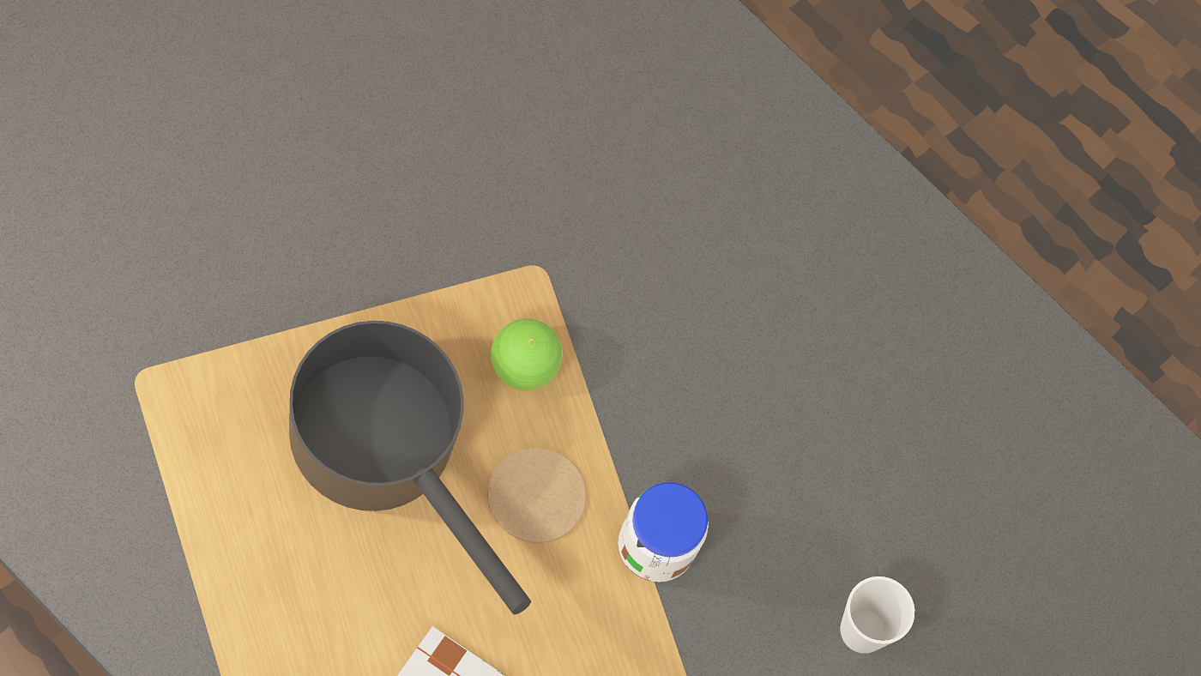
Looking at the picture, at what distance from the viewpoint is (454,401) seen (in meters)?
2.97

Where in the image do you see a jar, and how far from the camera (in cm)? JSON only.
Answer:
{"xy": [663, 532], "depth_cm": 290.0}

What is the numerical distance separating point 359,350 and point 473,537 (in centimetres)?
25.7

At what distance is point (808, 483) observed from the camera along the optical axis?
3043mm

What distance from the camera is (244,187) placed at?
307.3 cm

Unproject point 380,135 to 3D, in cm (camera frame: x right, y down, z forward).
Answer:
(-22.9, -21.1, 311.2)

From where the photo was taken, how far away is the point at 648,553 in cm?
291.0

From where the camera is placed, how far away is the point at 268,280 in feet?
9.98

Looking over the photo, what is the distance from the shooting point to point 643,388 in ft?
10.02

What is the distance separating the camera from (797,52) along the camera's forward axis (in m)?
3.98

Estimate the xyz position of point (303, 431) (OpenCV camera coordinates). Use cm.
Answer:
(-29.7, 9.4, 298.8)

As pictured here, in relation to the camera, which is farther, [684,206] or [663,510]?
[684,206]

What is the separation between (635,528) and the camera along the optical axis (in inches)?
114.28

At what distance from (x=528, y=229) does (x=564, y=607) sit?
40.4 centimetres

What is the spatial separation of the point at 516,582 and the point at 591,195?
47.5cm

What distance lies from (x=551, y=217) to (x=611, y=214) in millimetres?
63

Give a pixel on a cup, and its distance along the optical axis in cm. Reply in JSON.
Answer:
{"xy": [877, 614], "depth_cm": 300.1}
